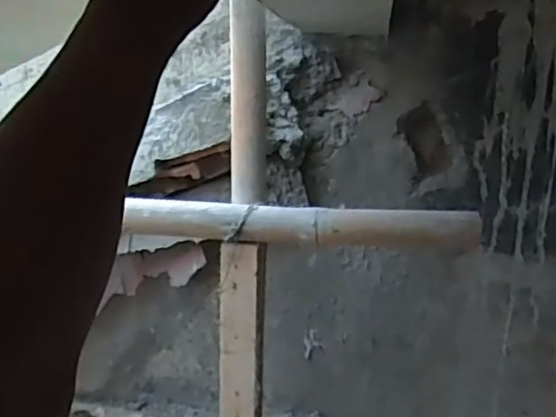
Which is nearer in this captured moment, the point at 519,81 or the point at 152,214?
the point at 152,214

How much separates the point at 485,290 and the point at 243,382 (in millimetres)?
529

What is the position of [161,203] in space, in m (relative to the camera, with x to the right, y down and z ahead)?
(-0.195, -0.008, 1.033)

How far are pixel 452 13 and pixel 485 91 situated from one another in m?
0.16

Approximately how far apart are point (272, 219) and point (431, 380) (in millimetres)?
565

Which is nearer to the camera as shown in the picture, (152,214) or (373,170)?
(152,214)

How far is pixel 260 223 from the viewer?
1.00 meters

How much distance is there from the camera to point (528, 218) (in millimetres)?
1217

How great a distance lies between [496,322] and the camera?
1261 mm

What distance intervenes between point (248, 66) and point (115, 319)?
26.72 inches

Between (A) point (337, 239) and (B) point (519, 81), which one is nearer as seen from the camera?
(A) point (337, 239)

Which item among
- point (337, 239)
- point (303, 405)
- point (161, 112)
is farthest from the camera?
point (303, 405)

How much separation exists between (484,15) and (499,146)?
245mm

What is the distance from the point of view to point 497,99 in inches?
46.81

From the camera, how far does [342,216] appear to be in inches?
38.99

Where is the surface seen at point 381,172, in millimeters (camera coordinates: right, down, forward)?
(204, -71, 1234)

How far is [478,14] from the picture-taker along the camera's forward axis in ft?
3.80

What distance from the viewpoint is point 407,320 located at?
129.3 centimetres

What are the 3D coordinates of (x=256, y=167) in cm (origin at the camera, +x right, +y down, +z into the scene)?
(-3.7, -7.1, 106.2)

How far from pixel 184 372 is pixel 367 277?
472 mm

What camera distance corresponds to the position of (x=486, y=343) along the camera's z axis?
1.27 m

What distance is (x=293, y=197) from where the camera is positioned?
1.25 m

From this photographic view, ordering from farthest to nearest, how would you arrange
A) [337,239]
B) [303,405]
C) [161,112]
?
[303,405]
[161,112]
[337,239]
